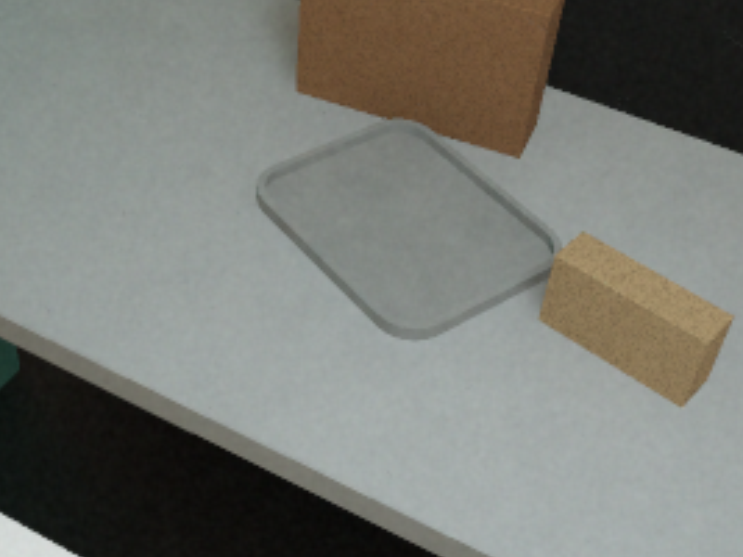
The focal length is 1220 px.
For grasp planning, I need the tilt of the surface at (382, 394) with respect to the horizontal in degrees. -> 0
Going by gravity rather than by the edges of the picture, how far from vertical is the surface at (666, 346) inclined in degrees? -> 0
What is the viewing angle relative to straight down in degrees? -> 46
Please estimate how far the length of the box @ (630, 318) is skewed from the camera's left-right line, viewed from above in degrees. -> 40
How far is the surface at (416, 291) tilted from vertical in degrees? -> 90
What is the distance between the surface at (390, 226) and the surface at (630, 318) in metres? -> 0.22
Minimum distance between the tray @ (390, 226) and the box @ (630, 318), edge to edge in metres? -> 0.02
